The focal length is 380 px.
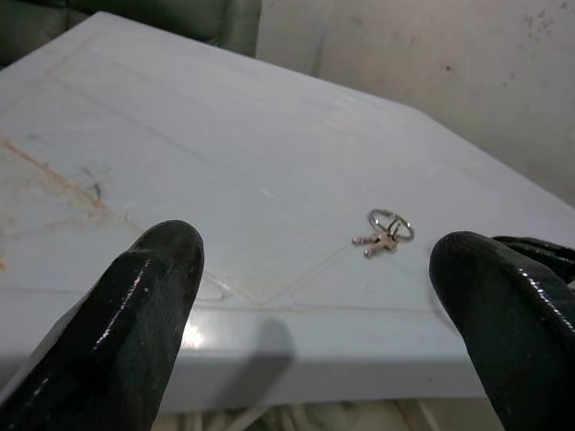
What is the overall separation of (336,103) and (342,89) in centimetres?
12.8

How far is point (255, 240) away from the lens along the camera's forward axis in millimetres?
247

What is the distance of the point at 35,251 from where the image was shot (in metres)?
0.18

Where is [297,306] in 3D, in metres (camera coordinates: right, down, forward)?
(0.006, 0.050, 0.208)

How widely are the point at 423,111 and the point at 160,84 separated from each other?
2.678 feet

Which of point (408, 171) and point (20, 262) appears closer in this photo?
point (20, 262)

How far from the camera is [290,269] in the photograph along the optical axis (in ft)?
0.76

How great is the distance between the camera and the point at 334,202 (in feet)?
1.08

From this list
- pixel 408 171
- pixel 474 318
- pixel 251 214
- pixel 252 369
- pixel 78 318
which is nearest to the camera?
pixel 78 318

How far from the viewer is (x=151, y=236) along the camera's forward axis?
89mm

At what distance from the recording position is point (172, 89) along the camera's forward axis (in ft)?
1.50

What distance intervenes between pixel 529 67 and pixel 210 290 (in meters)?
0.95

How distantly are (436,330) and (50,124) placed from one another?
314mm

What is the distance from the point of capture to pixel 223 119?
42.1 cm

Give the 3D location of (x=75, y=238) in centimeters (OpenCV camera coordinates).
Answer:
(-11.2, 1.2, 19.9)

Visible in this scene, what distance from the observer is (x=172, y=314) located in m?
0.08

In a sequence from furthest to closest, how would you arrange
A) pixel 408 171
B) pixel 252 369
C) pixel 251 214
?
pixel 408 171 > pixel 251 214 > pixel 252 369

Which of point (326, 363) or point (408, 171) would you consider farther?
point (408, 171)

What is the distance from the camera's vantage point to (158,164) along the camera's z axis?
28.9cm

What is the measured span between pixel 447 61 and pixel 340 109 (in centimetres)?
49.9

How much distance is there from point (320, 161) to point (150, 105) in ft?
0.62

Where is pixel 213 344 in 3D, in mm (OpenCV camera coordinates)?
(-34, 58, 171)

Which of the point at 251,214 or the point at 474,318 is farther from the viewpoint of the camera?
the point at 251,214
